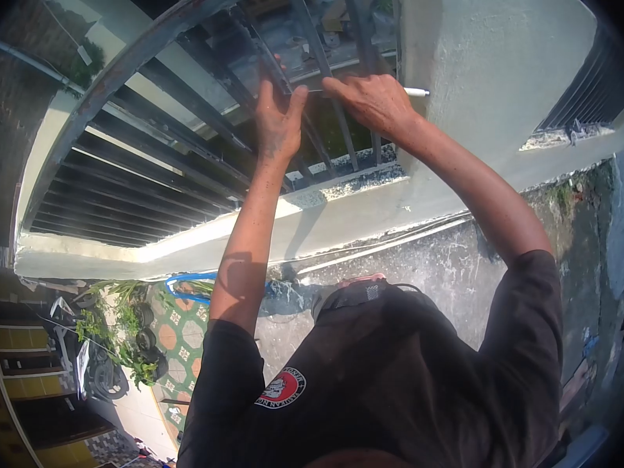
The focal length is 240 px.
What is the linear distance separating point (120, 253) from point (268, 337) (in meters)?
1.499

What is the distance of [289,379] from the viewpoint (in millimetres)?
261

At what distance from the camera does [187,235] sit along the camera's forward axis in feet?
2.579

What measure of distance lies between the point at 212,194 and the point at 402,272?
5.021 ft

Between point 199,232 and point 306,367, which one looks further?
point 199,232

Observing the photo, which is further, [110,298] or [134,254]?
[110,298]

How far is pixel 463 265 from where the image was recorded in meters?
1.603

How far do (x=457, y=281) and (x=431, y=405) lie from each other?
1.780 meters

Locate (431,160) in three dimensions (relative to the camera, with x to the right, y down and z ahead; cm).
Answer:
(15.3, -9.3, 26.9)

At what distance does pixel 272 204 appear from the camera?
1.120ft

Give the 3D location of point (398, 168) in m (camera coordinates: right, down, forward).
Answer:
(0.243, -0.182, 0.626)

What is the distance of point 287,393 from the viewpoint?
238 millimetres

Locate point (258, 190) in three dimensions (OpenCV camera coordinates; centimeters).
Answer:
(-7.4, -6.1, 33.0)

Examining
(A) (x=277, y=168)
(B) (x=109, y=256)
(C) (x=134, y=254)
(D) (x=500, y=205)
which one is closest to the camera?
(D) (x=500, y=205)

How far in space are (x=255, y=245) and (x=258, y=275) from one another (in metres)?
0.048

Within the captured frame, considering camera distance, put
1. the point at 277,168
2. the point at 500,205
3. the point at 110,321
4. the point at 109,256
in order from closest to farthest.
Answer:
the point at 500,205
the point at 277,168
the point at 109,256
the point at 110,321

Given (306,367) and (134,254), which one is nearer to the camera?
(306,367)

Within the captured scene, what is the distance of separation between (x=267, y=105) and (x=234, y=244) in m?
0.202

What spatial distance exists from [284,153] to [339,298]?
319mm

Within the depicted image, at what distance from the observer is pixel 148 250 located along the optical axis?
83.8 centimetres

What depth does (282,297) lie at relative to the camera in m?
2.012

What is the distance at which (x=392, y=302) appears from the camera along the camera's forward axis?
462 millimetres

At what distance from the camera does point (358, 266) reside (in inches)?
71.99
